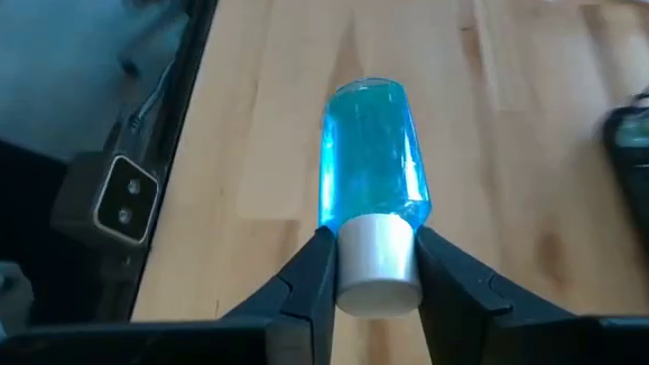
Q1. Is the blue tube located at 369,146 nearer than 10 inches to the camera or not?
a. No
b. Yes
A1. b. Yes

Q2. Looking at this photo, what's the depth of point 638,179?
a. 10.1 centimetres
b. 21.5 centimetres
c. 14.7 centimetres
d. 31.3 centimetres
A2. b. 21.5 centimetres

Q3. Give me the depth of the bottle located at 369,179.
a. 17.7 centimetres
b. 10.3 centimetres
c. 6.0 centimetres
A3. b. 10.3 centimetres

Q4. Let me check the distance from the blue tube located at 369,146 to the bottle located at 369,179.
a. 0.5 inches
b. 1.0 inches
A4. a. 0.5 inches

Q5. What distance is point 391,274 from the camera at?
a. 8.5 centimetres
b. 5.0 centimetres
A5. a. 8.5 centimetres

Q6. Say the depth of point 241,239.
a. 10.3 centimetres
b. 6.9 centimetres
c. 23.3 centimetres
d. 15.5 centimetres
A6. c. 23.3 centimetres

